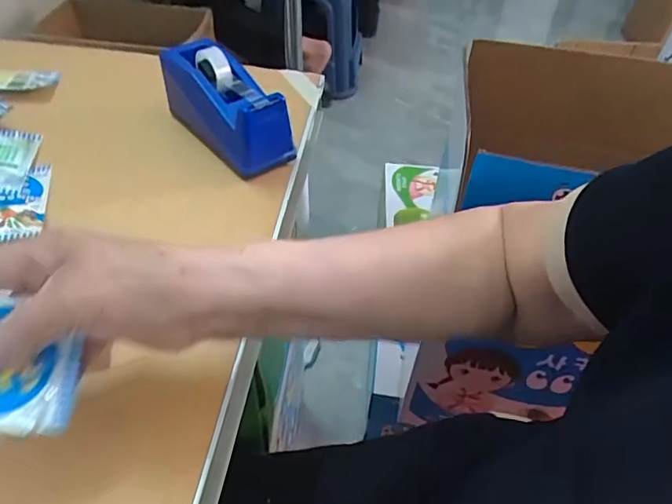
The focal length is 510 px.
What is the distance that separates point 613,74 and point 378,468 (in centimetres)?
47.9

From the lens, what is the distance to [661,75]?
55.5 cm

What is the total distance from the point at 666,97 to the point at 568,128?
0.103m

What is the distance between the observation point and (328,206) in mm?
1319

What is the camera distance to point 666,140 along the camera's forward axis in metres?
0.626

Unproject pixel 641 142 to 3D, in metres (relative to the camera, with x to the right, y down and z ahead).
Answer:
(0.375, -0.134, 0.629)

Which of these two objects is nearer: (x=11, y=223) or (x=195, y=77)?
(x=11, y=223)

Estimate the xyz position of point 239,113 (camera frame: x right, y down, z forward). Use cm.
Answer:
(-8.3, -11.8, 43.8)

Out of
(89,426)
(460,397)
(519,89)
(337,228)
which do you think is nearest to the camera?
(89,426)

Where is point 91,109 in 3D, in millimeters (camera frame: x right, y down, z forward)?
(-271, -158, 569)

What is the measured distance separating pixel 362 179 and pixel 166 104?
3.238 feet

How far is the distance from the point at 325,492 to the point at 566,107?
50.3cm

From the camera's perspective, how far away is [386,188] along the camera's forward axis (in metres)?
1.142

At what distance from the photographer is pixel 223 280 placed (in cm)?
26.4

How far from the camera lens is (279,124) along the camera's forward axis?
1.503ft

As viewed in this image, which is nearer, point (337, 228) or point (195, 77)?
point (195, 77)

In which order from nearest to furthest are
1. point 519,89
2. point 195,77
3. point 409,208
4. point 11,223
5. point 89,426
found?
1. point 89,426
2. point 11,223
3. point 195,77
4. point 519,89
5. point 409,208

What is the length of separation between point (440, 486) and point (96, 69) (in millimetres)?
576

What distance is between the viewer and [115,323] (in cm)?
24.9

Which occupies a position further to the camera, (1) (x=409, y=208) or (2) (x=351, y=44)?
(2) (x=351, y=44)

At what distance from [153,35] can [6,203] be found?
4.067 ft

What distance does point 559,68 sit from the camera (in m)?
0.561

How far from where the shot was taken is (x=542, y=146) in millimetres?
654
